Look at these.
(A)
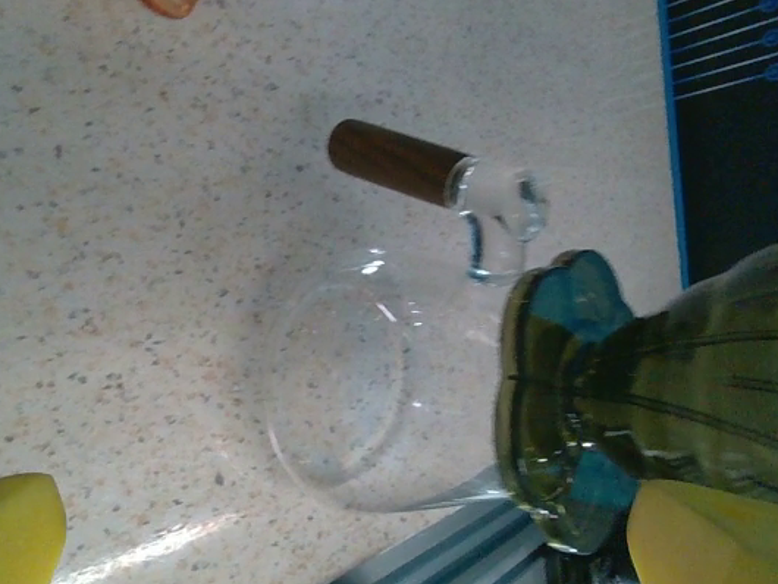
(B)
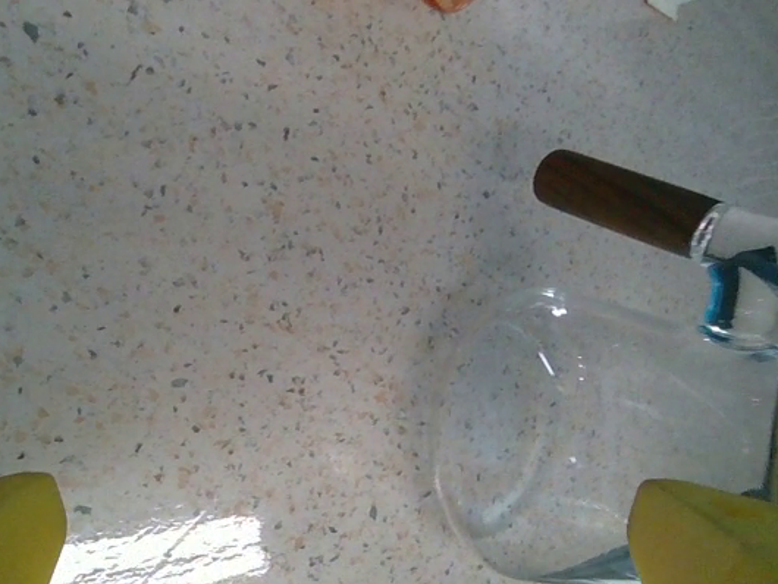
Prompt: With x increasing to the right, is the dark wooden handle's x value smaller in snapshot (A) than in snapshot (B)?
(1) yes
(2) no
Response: (1) yes

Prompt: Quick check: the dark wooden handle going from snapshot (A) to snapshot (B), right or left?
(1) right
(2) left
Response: (1) right

